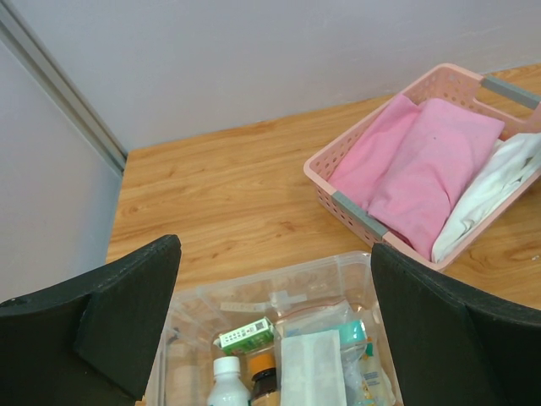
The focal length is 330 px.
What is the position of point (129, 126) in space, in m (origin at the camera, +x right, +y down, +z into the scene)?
(-0.268, -0.146, 0.604)

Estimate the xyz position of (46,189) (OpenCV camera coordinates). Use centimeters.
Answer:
(-32.4, -2.3, 46.2)

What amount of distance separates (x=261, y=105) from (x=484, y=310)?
0.569 meters

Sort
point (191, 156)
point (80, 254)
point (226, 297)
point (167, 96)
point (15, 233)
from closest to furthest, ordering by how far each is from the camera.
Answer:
point (226, 297), point (15, 233), point (80, 254), point (167, 96), point (191, 156)

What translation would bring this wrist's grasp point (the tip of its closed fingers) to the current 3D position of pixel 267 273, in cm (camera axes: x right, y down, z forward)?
(-0.7, 4.8, 17.7)

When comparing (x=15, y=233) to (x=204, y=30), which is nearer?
(x=15, y=233)

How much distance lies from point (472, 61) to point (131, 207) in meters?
0.644

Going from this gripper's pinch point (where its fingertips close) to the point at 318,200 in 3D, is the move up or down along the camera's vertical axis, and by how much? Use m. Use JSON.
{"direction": "up", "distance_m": 0.026}

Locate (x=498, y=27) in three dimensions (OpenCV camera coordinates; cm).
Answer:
(36.0, -28.8, 52.7)

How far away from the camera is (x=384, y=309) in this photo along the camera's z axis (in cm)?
13.0

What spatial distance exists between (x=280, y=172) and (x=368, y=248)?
193 millimetres

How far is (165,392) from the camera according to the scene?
0.297 meters

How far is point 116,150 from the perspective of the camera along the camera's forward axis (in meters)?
0.626

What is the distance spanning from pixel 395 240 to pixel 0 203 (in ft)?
1.506

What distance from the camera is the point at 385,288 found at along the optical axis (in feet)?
0.422

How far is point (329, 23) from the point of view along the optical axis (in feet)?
1.623

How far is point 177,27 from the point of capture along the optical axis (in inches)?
18.71

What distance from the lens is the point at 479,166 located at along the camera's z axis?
405 mm

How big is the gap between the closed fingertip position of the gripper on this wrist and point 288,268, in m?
0.177

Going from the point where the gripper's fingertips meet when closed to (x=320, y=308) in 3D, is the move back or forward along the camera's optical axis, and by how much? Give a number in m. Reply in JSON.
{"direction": "forward", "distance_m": 0.214}

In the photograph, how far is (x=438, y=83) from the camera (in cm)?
51.2

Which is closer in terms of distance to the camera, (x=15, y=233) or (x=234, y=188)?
(x=15, y=233)

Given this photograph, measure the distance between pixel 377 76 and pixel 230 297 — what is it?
0.458 m

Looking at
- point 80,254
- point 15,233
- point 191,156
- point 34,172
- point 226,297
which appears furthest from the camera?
point 191,156

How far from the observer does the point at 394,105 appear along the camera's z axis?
0.466 meters

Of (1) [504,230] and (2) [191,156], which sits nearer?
(1) [504,230]

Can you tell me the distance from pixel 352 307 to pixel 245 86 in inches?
15.67
